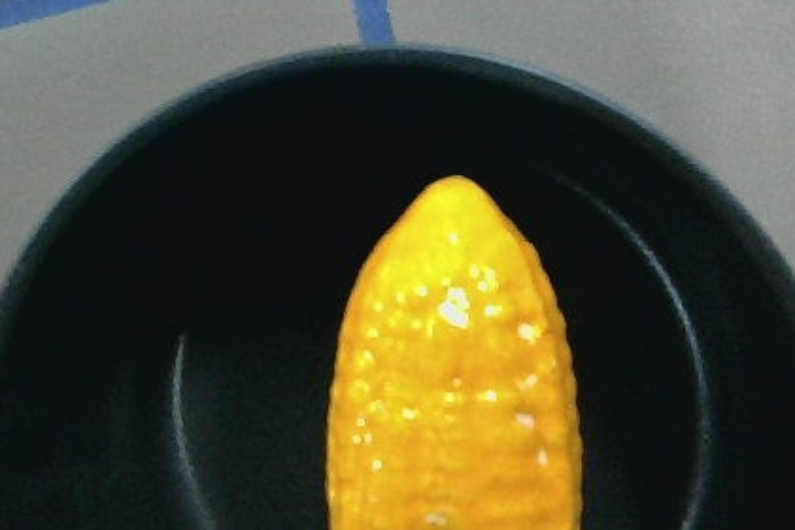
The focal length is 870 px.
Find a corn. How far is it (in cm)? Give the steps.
Pixel: (452, 489)
Edge pixels: (331, 409), (575, 409)
Size in pixels = 575 - 331 = 244 px
Real size ≈ 4.4 cm
Depth = focal length × real size / size in pixels = 870 × 4.4 / 244 = 15.7 cm
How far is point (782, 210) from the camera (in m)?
0.24
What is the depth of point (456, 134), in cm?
22.4
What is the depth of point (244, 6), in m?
0.27
